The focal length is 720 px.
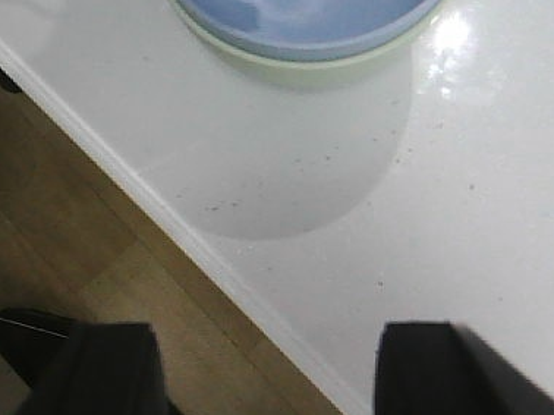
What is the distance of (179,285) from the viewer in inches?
43.65

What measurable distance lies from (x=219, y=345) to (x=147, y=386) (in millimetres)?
1002

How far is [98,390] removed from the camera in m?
0.089

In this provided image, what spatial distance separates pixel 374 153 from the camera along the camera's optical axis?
33.4 centimetres

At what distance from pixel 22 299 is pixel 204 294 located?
0.921 ft

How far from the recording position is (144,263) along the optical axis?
1121mm

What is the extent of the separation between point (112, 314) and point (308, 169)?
0.829 metres

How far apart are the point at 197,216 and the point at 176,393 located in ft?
2.582

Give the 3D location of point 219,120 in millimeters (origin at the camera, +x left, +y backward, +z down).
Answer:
(28, -341, -41)

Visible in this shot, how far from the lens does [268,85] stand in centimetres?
34.7

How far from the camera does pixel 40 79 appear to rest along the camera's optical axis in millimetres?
352

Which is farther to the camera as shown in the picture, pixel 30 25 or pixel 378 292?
pixel 30 25

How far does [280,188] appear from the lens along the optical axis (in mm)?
330

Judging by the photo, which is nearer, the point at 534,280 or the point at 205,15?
the point at 205,15

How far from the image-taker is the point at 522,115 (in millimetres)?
338

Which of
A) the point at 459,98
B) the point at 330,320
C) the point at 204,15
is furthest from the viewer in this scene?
the point at 459,98

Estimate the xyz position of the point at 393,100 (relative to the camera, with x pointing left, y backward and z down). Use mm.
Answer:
(-55, -343, -51)

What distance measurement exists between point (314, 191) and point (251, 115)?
0.160 feet

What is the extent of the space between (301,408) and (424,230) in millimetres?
778

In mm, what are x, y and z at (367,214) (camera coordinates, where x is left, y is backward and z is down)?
(-40, -325, 3)

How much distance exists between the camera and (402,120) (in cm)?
33.9

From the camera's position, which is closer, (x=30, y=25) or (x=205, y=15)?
(x=205, y=15)

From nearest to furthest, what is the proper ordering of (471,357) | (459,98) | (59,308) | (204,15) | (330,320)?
1. (471,357)
2. (204,15)
3. (330,320)
4. (459,98)
5. (59,308)
